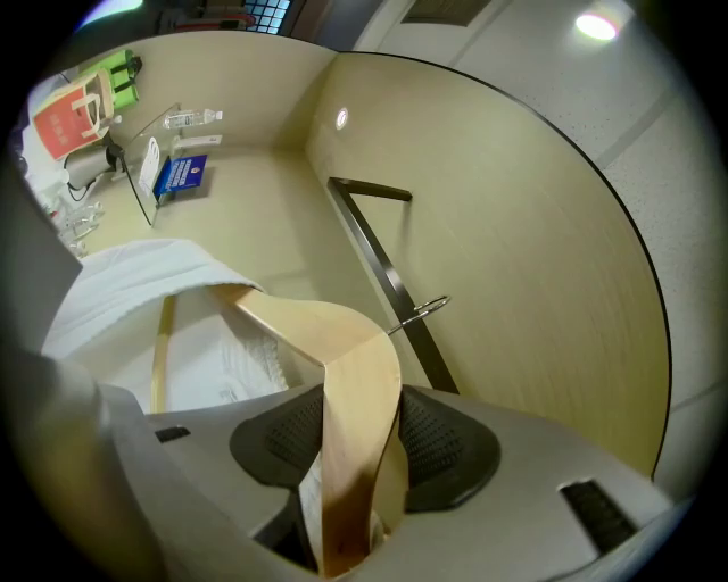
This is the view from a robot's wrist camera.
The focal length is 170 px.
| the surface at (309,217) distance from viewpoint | 58.1cm |
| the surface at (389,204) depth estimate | 42.7cm |
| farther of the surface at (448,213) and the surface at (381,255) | the surface at (448,213) |
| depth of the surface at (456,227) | 30.4cm |
